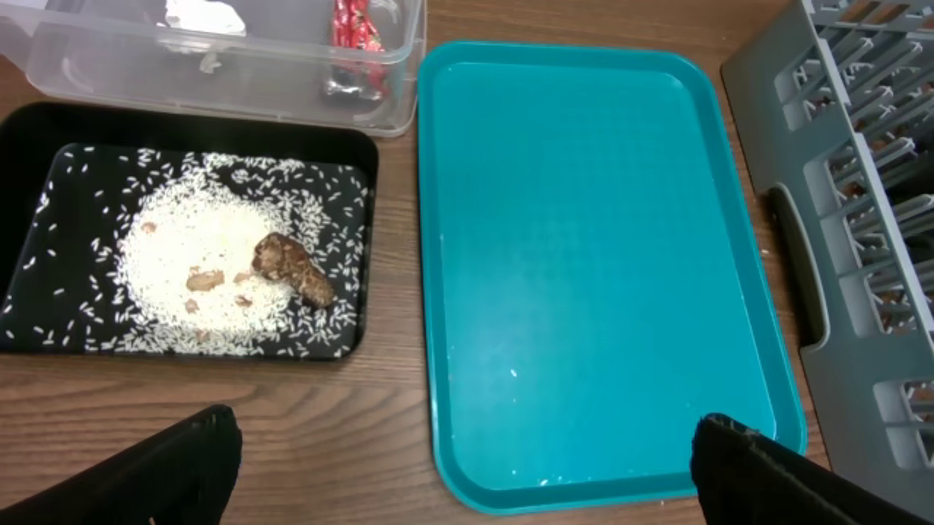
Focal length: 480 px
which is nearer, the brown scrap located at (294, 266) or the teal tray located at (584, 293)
brown scrap

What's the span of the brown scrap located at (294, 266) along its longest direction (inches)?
2.6

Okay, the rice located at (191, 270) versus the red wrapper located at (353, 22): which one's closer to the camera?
rice

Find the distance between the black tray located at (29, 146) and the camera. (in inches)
13.8

